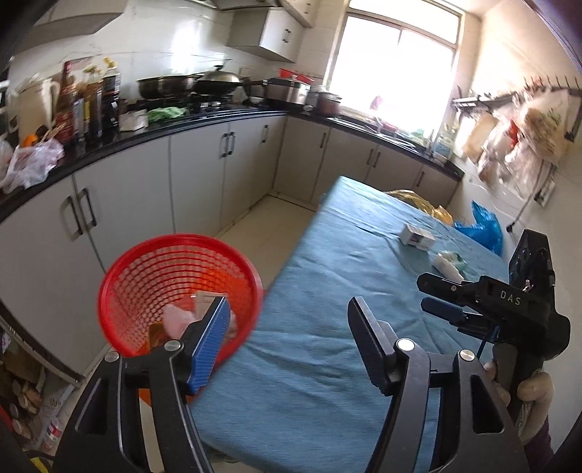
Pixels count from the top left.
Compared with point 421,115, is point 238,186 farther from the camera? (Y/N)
N.
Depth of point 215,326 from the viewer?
Close to 0.3 feet.
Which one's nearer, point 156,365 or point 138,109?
It looks like point 156,365 is nearer.
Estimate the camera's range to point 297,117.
Approximately 5.0 feet.
